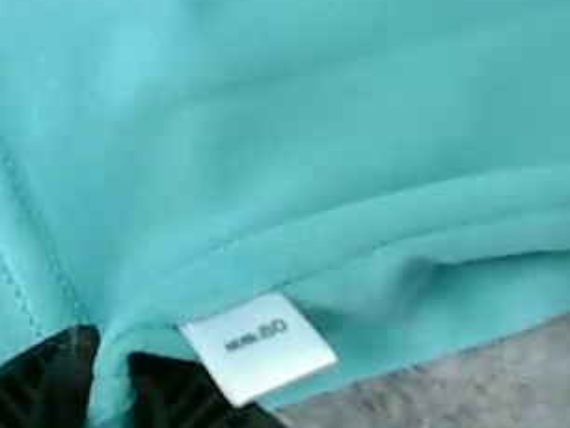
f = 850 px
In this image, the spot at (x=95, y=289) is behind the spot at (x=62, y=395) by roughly 26 mm.
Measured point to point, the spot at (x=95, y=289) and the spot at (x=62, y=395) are 29 mm apart.
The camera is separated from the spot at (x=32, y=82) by 138 mm.
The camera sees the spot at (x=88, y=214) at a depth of 139 mm.
